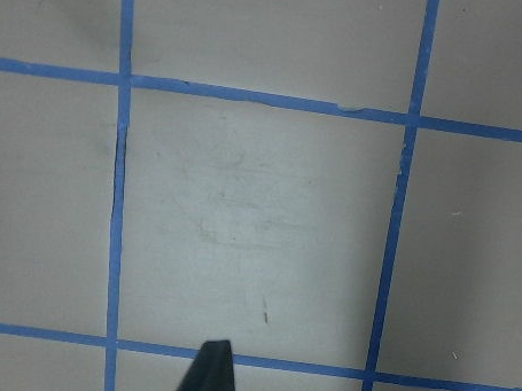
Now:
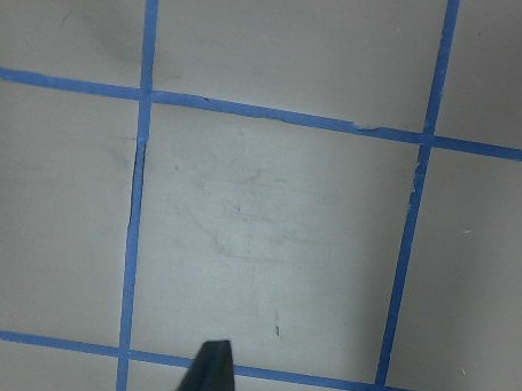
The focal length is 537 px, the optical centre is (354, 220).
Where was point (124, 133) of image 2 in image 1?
[104, 119]
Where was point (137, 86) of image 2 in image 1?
[116, 71]
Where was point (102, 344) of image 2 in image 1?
[89, 334]
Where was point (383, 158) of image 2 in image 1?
[369, 140]
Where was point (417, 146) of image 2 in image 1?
[402, 127]
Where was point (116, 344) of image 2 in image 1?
[103, 334]
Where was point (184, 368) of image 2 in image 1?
[174, 359]
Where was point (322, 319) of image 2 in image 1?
[311, 305]
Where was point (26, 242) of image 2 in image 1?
[9, 232]
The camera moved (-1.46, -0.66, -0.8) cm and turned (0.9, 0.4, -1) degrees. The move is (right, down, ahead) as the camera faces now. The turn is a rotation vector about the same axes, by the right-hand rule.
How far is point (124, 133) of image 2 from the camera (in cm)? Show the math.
Match in image 1: (104, 119)
Lens distortion: small
Corrected for the turn = (104, 119) rotated by (-0.9, -0.4, 1) degrees = (102, 123)
Parallax in x = 102 - 124 = -22 px
Pixels from centre = 102 - 354 = -252 px
Depth = (focal length * move right - pixels from centre * move ahead) / parallax = (537 * (-1.46) - (-252) * (-0.8)) / (-22) = (-784.02 - 201.6) / (-22) = -985.62 / (-22) = 44.8 cm
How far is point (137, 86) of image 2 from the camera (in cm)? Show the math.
Match in image 1: (116, 71)
Lens distortion: small
Corrected for the turn = (116, 71) rotated by (-0.9, -0.4, 1) degrees = (115, 75)
Parallax in x = 115 - 137 = -22 px
Pixels from centre = 115 - 354 = -239 px
Depth = (focal length * move right - pixels from centre * move ahead) / parallax = (537 * (-1.46) - (-239) * (-0.8)) / (-22) = (-784.02 - 191.2) / (-22) = -975.22 / (-22) = 44.3 cm
